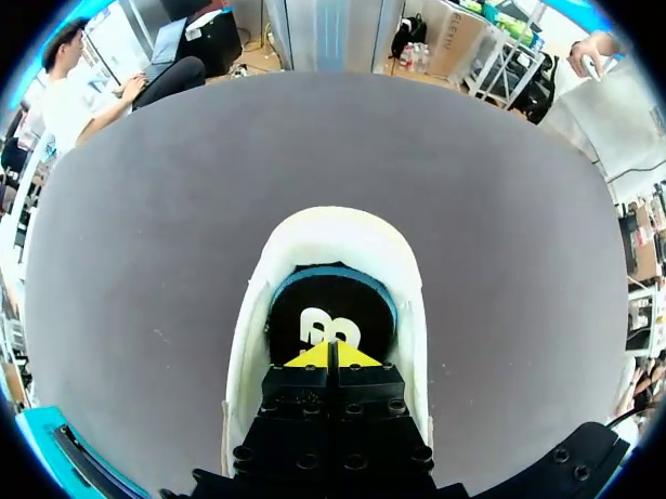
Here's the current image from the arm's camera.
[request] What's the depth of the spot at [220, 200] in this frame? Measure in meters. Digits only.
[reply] 0.194
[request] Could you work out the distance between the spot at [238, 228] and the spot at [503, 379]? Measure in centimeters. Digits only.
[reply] 29.1
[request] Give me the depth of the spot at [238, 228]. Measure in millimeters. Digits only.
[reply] 187
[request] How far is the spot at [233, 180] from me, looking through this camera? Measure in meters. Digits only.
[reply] 0.200
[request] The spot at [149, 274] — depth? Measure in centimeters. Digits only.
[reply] 17.4
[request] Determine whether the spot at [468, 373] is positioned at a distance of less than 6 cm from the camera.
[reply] nope
